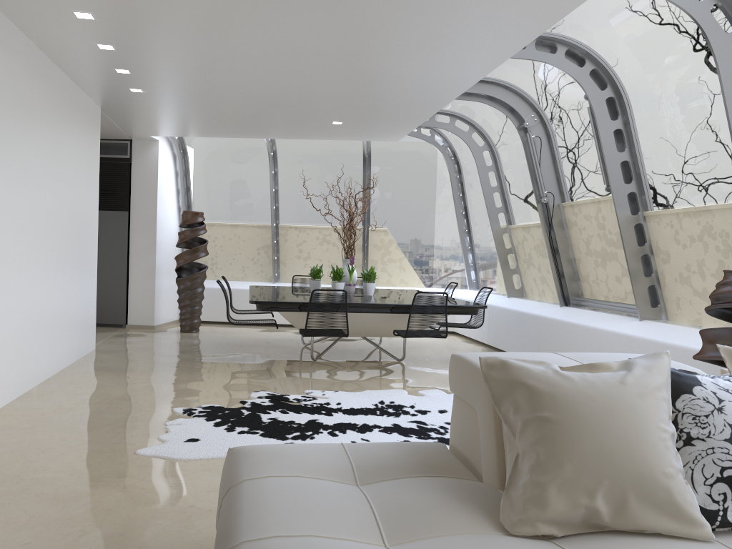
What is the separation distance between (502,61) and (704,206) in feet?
6.56

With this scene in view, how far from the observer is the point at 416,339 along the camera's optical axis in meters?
9.60

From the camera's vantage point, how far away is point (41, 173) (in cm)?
554

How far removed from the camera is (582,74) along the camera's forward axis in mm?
5718

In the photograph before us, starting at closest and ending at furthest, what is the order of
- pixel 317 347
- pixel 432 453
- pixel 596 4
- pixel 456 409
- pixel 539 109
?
pixel 432 453 → pixel 456 409 → pixel 596 4 → pixel 539 109 → pixel 317 347

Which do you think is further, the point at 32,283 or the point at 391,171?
the point at 391,171

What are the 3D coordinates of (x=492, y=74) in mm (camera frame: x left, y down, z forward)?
(-1374, -2164, 6865)

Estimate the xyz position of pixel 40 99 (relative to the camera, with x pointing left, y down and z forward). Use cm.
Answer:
(280, -151, 545)

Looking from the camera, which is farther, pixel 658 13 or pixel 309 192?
pixel 309 192

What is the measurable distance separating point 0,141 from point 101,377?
2411 millimetres

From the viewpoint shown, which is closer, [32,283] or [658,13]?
[658,13]

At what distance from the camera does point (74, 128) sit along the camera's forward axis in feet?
21.4

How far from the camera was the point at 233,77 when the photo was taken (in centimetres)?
607

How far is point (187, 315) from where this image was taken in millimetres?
9435

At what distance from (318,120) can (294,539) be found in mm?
6742

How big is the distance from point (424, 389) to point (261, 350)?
109 inches

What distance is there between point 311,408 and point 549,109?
4.27 metres

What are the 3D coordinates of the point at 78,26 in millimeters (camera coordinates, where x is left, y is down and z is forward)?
(2173, -1881, 4799)

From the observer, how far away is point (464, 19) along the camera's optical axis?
441cm

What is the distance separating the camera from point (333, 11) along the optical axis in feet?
14.3

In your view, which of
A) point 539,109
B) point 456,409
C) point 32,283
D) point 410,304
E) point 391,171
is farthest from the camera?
point 391,171

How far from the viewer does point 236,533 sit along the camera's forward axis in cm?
173

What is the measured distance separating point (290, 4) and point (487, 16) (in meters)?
1.34
